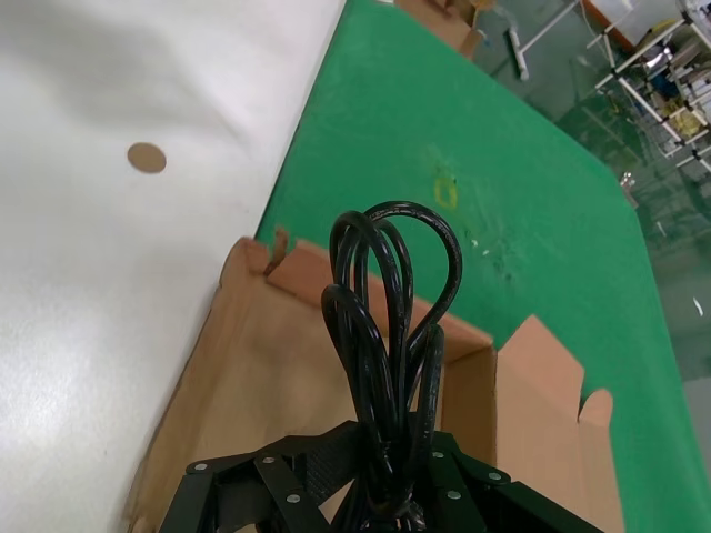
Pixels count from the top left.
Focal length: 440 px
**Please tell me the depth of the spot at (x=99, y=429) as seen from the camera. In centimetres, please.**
23.1 centimeters

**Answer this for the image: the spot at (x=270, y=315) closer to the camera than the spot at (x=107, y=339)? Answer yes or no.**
No

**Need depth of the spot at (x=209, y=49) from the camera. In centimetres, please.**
39.2 centimeters

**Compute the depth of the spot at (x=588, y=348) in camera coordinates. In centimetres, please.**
50.3 centimeters

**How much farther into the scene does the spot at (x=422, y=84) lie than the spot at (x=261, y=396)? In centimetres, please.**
28.2 centimeters

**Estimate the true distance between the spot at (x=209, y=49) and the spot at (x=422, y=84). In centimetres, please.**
27.8 centimeters

